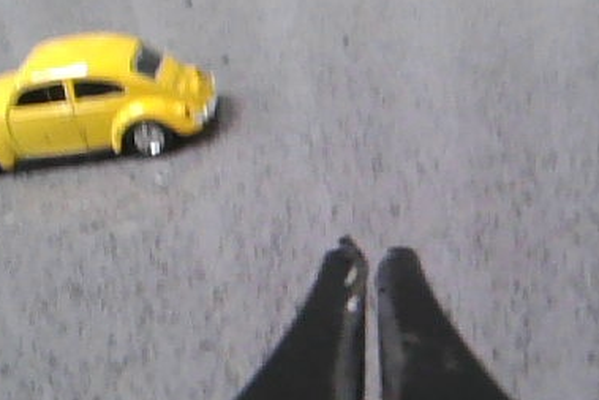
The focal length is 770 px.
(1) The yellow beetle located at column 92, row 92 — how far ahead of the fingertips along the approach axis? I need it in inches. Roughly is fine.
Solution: 7 inches
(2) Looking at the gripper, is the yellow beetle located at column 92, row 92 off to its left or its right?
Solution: Left
